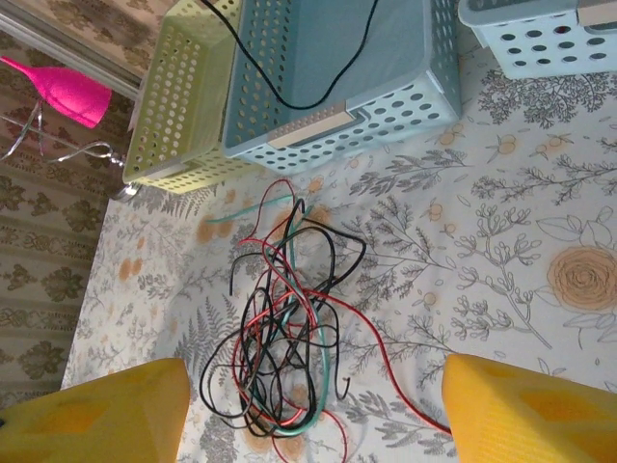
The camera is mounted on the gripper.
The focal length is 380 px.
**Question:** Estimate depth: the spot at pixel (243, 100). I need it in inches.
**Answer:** 15.2 inches

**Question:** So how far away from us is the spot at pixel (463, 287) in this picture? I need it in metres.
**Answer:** 0.265 metres

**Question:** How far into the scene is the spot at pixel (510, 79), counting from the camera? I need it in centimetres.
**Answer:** 27.9 centimetres

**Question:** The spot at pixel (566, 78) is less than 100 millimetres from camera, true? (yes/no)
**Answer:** No

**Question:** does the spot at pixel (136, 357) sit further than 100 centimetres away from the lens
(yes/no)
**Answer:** No

